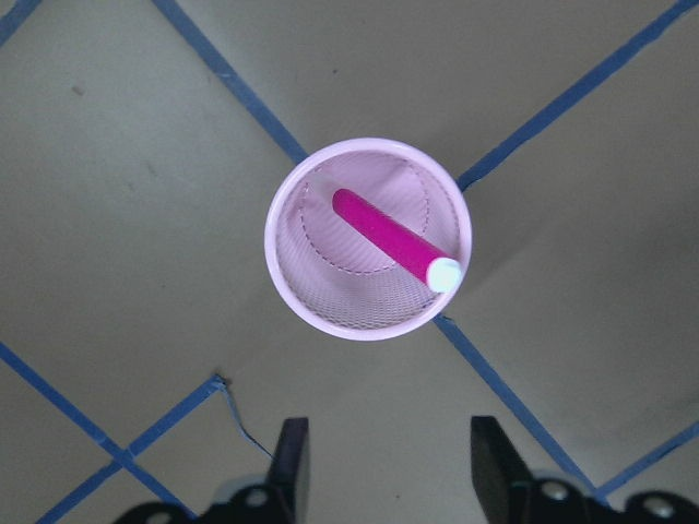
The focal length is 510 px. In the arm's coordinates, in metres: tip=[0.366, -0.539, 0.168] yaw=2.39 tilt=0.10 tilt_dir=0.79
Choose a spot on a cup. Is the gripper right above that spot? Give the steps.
Cup: pixel (329, 311)
Where the gripper would land: (371, 294)
Offset right in the image: about -0.022 m
Offset up in the image: about 0.015 m (measured in the arm's xy plane; from this camera angle, the point appears below the landing spot)
Image right, in the arm's axes = (cos(yaw), sin(yaw)) = (cos(2.39), sin(2.39)) = (-0.731, 0.683)
Image up, in the arm's axes = (-sin(yaw), cos(yaw)) = (-0.683, -0.731)
Move = offset right * image right + offset up * image up = -0.022 * (-0.731, 0.683) + 0.015 * (-0.683, -0.731) = (0.006, -0.026) m
New position = tip + move = (0.366, -0.539) + (0.006, -0.026) = (0.372, -0.565) m
Length of the move = sqrt(0.006^2 + (-0.026)^2) = 0.027 m
Lined up (within 0.02 m)? 0.027 >= 0.02, so no
